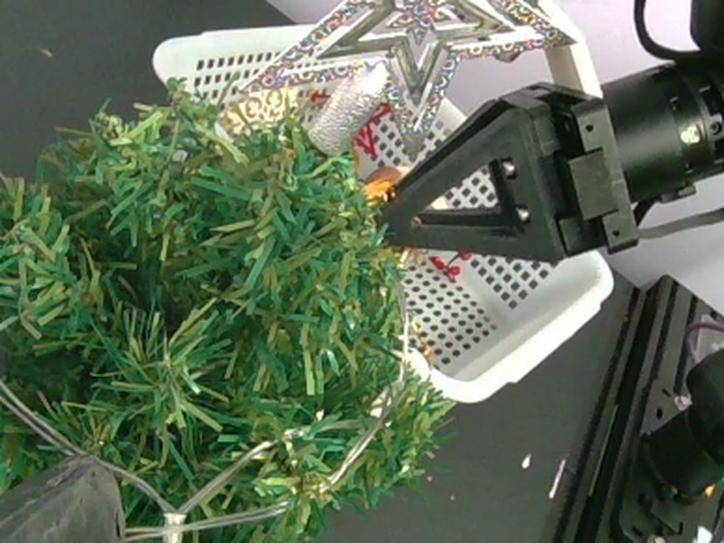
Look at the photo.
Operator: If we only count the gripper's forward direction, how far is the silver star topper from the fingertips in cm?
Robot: around 12.2 centimeters
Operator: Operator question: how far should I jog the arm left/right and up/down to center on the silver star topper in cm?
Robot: 0.2 centimeters to the right; 4.6 centimeters up
